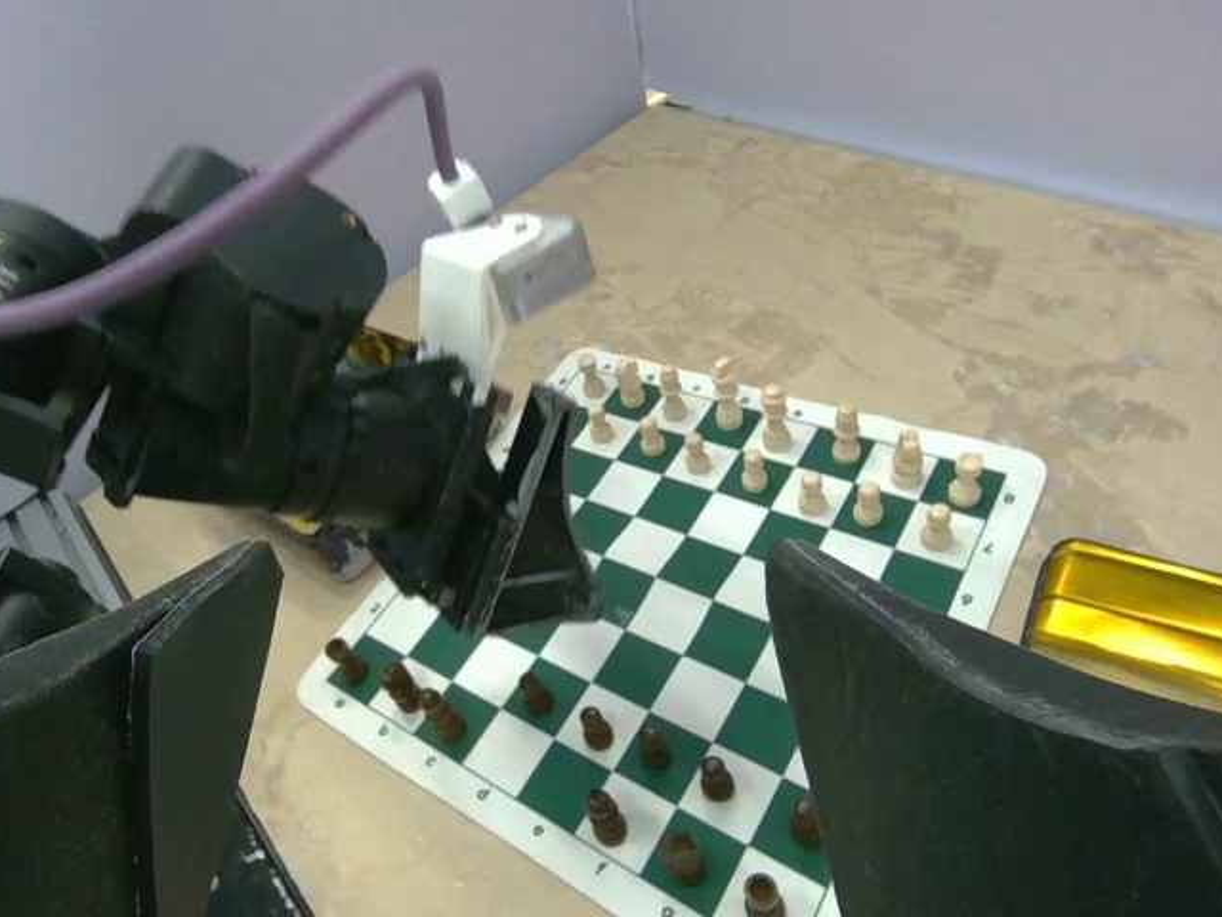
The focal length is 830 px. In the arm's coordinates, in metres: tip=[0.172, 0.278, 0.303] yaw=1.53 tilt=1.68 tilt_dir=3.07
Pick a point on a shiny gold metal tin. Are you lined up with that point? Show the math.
Shiny gold metal tin: at (1173, 629)
Going straight down, the gripper lands: below the image
Offset right in the image ≈ 0.233 m
Offset up in the image ≈ 0.126 m
Image right, in the arm's axes = (cos(yaw), sin(yaw)) = (cos(1.53), sin(1.53)) = (0.041, 0.999)
Image up, in the arm's axes = (-sin(yaw), cos(yaw)) = (-0.999, 0.041)
Move = offset right × image right + offset up × image up = 0.233 × (0.041, 0.999) + 0.126 × (-0.999, 0.041) = (-0.116, 0.238) m
Target = tip + move = (0.172, 0.278) + (-0.116, 0.238) = (0.056, 0.516) m
Length of the move = √((-0.116)² + 0.238²) = 0.265 m
Lined up (within 0.02 m)? 0.265 ≥ 0.02, so no
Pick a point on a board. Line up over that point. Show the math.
Board: at (673, 663)
Going straight down, the gripper lands: below the image
Offset right in the image ≈ 0.001 m
Offset up in the image ≈ 0.153 m
Image right, in the arm's axes = (cos(yaw), sin(yaw)) = (cos(1.53), sin(1.53)) = (0.041, 0.999)
Image up, in the arm's axes = (-sin(yaw), cos(yaw)) = (-0.999, 0.041)
Move = offset right × image right + offset up × image up = 0.001 × (0.041, 0.999) + 0.153 × (-0.999, 0.041) = (-0.153, 0.007) m
Target = tip + move = (0.172, 0.278) + (-0.153, 0.007) = (0.019, 0.285) m
Length of the move = √((-0.153)² + 0.007²) = 0.153 m
Lined up before moving (within 0.02 m)? 0.153 ≥ 0.02, so no
